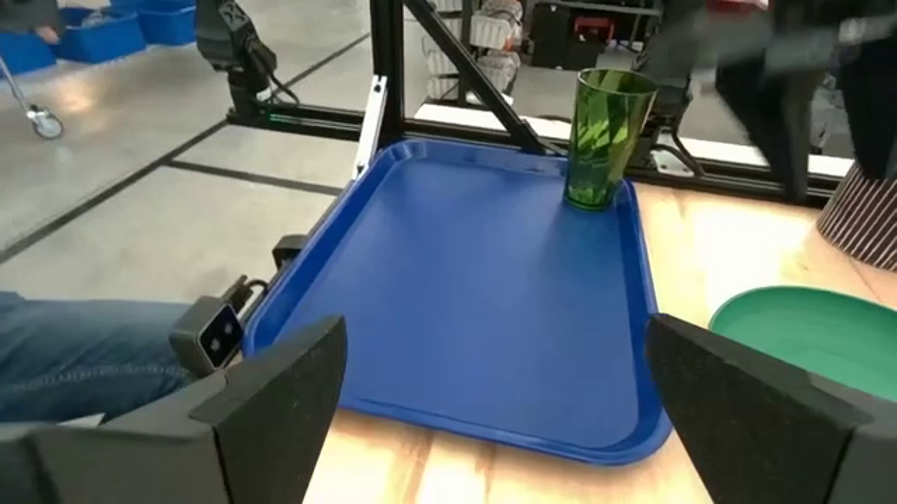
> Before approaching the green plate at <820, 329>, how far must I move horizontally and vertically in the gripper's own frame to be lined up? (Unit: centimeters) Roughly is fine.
right: 32 and down: 15
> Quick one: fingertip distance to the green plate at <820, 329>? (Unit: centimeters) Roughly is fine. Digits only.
44
